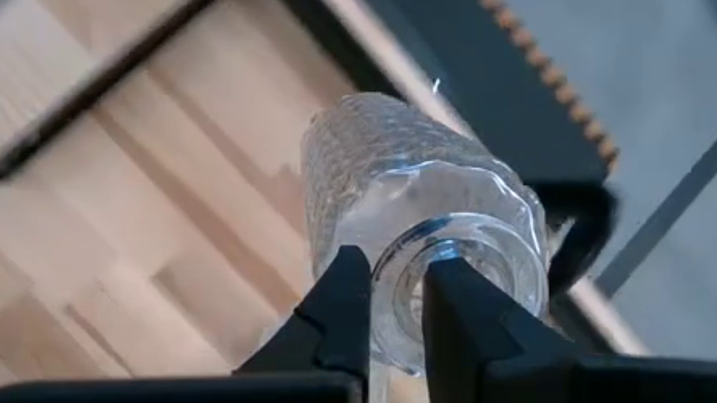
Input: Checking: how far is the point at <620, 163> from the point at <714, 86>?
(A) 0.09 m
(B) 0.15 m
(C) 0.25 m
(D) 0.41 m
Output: D
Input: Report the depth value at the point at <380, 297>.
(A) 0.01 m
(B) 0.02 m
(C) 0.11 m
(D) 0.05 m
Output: C
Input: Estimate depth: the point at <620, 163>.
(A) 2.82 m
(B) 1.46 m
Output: B
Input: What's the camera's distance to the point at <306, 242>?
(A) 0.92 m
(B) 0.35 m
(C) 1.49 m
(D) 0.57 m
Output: B
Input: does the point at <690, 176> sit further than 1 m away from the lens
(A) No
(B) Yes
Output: B
